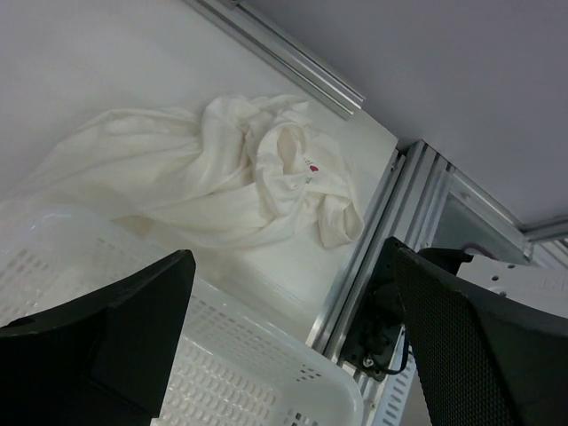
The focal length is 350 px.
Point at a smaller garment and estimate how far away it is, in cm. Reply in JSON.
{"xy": [243, 177], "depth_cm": 39.4}
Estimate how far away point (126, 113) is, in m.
0.41
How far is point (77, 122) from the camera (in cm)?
40.5
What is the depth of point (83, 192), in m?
0.35
